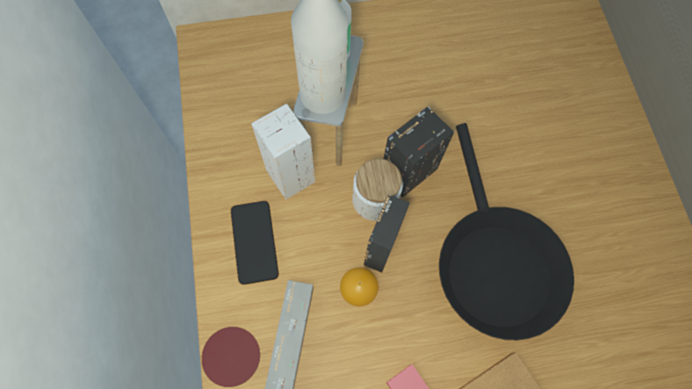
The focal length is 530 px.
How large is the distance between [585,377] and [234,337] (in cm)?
61.5

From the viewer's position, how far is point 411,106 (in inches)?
43.31

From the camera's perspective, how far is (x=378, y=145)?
1.068 metres

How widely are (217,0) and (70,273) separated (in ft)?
2.027

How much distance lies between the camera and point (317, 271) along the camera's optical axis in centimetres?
97.7

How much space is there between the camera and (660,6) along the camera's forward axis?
3.316ft

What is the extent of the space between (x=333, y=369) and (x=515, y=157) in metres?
0.544

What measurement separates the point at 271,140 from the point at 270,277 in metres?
0.266

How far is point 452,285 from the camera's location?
967 mm

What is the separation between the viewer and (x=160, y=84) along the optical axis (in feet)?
7.024

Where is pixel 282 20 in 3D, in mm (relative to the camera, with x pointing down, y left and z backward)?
(-385, 141, -1170)

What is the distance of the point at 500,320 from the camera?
94.7 centimetres

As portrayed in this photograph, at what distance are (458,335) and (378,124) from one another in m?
0.442

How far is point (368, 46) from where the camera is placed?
1151 millimetres

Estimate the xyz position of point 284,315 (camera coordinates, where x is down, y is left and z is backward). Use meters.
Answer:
(0.209, 0.107, -0.912)

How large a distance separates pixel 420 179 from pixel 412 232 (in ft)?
0.333

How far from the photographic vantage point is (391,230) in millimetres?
828

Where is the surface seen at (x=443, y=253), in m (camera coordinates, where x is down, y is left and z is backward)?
(0.106, -0.177, -0.955)
